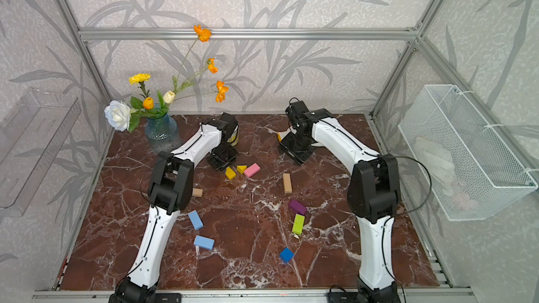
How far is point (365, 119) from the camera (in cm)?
122.4
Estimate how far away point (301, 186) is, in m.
0.999
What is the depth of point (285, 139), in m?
0.902
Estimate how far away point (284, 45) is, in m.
1.028
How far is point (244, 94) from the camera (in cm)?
120.2
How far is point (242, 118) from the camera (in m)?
1.226
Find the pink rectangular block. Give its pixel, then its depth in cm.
(251, 170), 103.4 cm
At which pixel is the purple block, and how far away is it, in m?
(299, 207), 0.948 m
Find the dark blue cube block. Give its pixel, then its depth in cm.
(286, 255), 83.9 cm
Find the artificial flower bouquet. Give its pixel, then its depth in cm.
(120, 115), 76.0 cm
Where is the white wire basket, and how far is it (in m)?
(479, 178), 0.611 m
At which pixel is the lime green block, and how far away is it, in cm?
(297, 227), 89.4 cm
